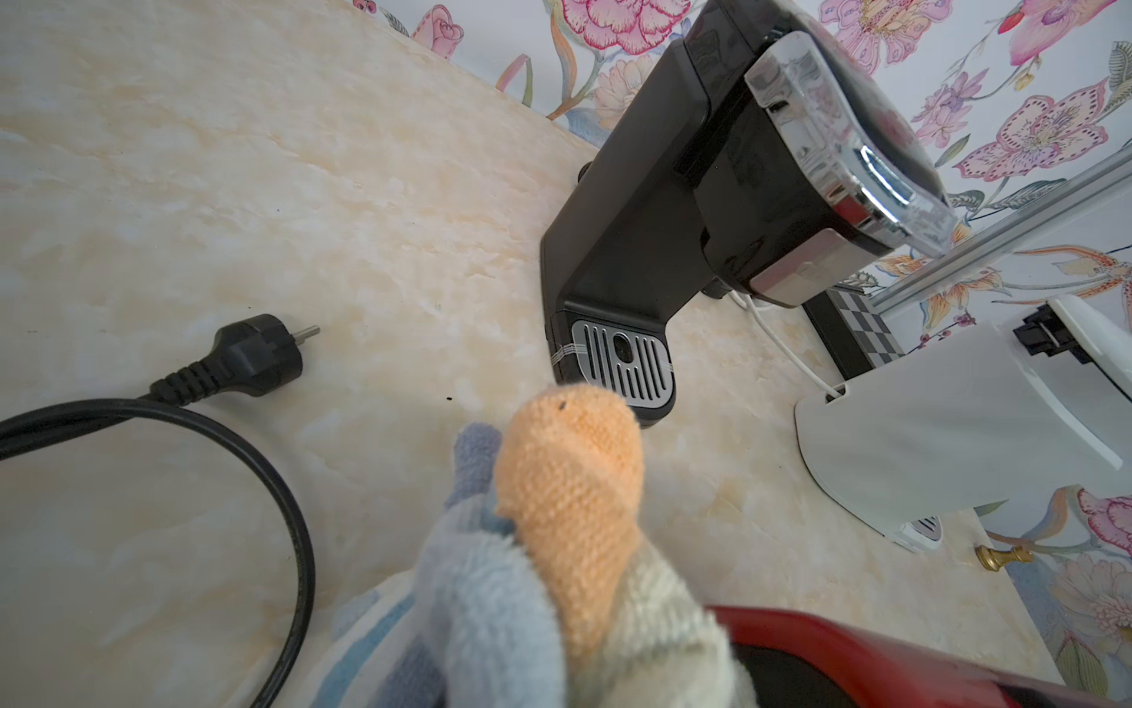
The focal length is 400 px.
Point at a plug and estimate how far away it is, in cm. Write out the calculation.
Pixel: (253, 360)
Edges: (220, 328), (241, 392)
Size in the image = sqrt((241 - 220)**2 + (392 - 328)**2) = 67 px
True size ~ 3.1 cm
Depth = focal length * true size / size in the image = 400 * 3.1 / 67 = 18.5 cm
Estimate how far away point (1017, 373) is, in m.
0.31
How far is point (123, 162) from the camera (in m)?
0.24
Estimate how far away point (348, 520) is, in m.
0.21
